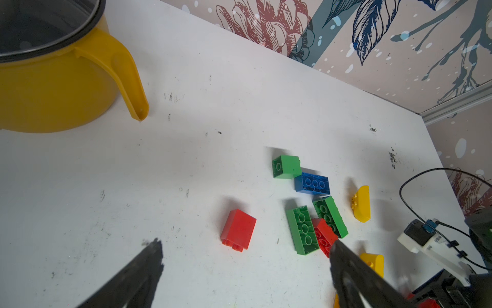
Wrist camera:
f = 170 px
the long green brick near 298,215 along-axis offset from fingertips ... 5.7 in
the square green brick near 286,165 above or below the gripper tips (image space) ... above
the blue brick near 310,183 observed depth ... 12.4 in
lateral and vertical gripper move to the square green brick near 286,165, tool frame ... right: 2.8 in, down: 2.6 in
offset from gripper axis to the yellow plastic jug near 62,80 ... left: 6.5 in, up: 2.8 in
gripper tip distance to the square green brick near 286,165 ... 8.4 in
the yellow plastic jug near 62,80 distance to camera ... 6.2 in
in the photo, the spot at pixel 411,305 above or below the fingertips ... below
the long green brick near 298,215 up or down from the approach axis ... down
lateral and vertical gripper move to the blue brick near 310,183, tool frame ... right: 4.7 in, down: 4.1 in
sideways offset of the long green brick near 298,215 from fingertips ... right: 3.4 in
